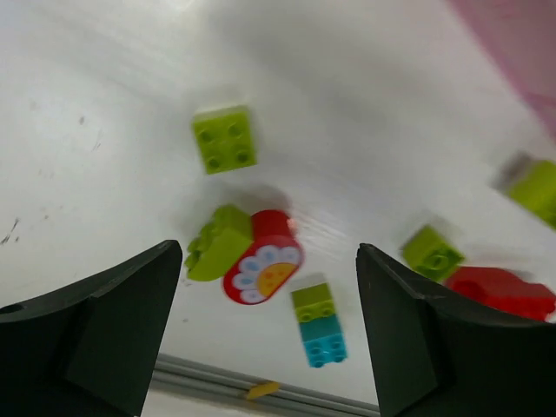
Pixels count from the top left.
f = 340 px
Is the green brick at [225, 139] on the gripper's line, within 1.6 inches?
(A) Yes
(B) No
A
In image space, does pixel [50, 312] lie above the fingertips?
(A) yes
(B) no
B
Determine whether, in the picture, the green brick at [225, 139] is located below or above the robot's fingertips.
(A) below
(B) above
B
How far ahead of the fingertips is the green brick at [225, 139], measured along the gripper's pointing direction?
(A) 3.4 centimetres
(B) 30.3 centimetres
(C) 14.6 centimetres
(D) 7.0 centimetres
D
